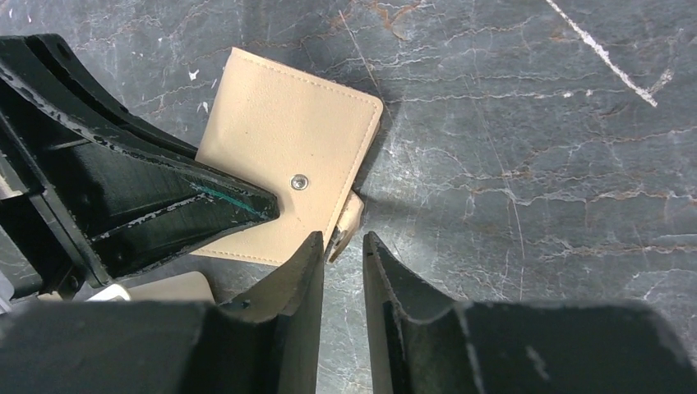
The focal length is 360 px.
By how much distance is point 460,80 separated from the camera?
0.159 metres

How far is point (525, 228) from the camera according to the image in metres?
0.152

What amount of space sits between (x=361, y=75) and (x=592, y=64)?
10.0 centimetres

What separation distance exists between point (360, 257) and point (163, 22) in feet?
0.734

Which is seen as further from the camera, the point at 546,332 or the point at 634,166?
the point at 634,166

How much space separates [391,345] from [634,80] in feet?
0.459

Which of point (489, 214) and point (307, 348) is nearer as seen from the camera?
point (307, 348)

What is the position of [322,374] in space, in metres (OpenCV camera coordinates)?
(-0.015, 0.109, 0.219)

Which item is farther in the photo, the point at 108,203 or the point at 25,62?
the point at 108,203

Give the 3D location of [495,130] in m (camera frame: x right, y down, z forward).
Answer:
(0.065, -0.029, 0.154)

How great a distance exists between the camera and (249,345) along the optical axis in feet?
0.149

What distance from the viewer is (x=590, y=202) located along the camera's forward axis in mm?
140

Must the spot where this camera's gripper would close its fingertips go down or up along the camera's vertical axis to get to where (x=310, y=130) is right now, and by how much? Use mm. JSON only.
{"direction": "up", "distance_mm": 48}

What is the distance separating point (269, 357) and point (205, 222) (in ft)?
0.426

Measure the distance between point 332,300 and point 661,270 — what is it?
15.1 cm

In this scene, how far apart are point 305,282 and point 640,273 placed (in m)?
0.130

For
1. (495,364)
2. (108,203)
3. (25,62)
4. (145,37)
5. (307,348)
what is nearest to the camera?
(495,364)

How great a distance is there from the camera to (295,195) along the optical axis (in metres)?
0.179

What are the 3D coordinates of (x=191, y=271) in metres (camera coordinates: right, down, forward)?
(-0.119, 0.056, 0.273)

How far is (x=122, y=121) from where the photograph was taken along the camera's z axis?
156mm

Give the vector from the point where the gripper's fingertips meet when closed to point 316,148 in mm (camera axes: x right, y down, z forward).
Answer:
(-13, -41, 21)

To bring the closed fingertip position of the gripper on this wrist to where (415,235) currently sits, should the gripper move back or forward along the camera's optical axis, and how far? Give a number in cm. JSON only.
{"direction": "forward", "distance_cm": 2.9}

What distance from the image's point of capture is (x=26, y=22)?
0.366 metres

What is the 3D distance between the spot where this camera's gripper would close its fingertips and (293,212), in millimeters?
42

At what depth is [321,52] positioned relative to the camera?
19.3cm

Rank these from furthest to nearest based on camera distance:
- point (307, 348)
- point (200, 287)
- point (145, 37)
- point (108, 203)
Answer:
point (145, 37) > point (200, 287) > point (108, 203) > point (307, 348)

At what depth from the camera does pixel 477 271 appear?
0.165 meters
